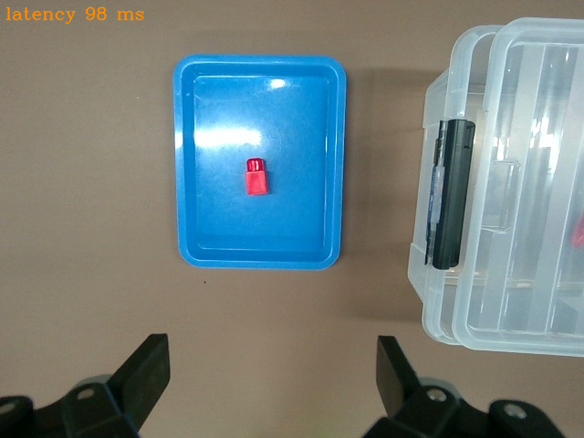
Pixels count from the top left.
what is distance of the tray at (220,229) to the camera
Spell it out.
sixty centimetres
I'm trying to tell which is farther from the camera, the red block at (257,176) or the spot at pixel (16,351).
the spot at pixel (16,351)
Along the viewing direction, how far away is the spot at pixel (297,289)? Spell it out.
sixty-two centimetres
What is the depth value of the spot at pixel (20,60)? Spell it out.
fifty-six centimetres
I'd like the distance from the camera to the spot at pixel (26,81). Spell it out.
fifty-six centimetres
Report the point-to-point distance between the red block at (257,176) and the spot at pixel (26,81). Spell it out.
forty centimetres
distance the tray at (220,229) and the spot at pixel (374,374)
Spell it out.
thirty-nine centimetres
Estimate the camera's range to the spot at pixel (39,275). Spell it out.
sixty-two centimetres
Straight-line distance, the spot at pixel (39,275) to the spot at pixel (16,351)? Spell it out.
sixteen centimetres
